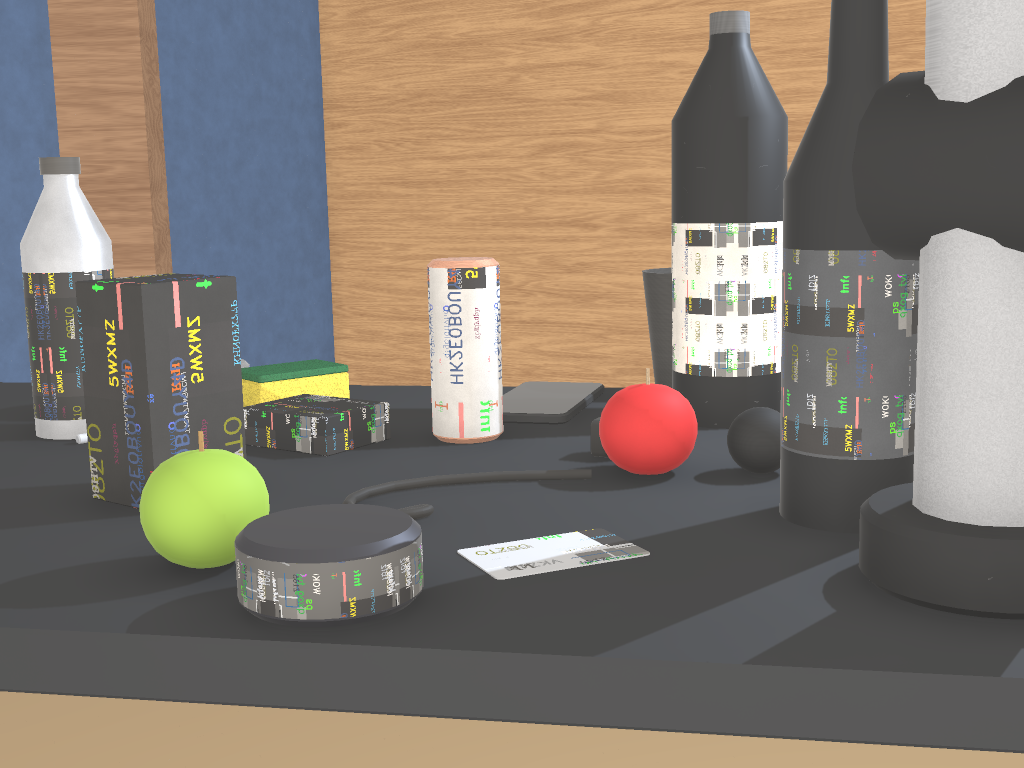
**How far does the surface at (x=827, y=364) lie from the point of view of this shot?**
65.5 cm

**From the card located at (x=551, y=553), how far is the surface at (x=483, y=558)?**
3.5 cm

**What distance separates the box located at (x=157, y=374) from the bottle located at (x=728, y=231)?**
43.0 cm

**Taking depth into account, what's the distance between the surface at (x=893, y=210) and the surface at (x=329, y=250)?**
412.4 cm

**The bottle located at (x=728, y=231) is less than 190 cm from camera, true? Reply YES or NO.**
YES

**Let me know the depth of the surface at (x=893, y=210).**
55.3 cm

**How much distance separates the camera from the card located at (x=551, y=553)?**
63.7 cm

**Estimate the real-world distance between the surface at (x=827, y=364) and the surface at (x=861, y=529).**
10.5 cm

